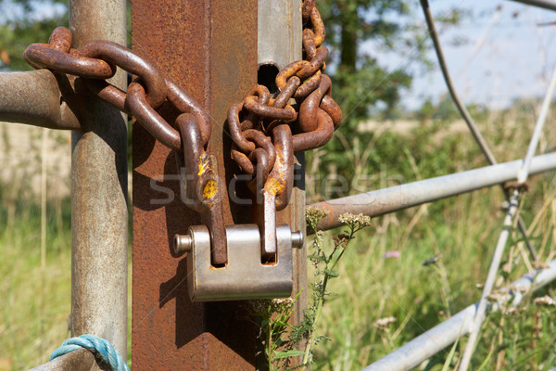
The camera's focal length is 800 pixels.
The padlock seen at 238,264 is how far from the camera? [centimetres] Return JSON. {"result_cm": 59.4}
